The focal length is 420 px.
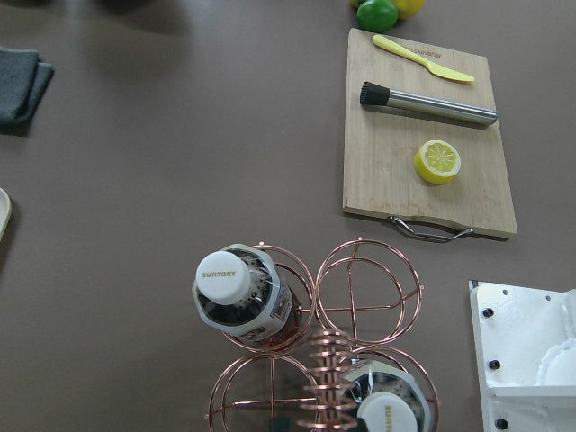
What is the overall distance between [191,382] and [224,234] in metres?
0.168

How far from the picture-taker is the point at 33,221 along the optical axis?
0.469 metres

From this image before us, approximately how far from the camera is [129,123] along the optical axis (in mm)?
545

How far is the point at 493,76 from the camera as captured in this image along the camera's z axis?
2.334 feet

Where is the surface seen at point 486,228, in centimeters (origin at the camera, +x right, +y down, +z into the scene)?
(26.4, 1.3, 55.7)

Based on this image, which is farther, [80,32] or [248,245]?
[80,32]

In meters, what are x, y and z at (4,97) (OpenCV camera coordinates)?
(-0.351, -0.149, 0.514)

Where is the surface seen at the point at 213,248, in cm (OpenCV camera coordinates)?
(-8.8, 3.6, 49.3)

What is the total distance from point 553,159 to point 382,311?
398mm

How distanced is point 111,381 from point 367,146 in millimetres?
422

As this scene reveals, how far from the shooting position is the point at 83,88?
1.821 ft

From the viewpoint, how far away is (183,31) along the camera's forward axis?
0.630m

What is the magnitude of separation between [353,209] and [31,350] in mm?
387

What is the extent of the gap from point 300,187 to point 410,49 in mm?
327

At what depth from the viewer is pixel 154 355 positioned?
432 mm

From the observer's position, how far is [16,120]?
0.502 m

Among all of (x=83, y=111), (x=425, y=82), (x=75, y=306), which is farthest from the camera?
(x=425, y=82)

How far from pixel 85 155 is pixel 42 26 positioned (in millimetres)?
228

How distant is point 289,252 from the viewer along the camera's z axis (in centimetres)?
50.5

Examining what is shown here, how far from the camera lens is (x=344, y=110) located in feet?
2.031

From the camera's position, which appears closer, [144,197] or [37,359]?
[37,359]

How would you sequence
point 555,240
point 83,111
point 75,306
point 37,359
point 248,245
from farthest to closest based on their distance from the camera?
point 555,240 → point 83,111 → point 248,245 → point 75,306 → point 37,359

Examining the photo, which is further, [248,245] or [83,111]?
[83,111]
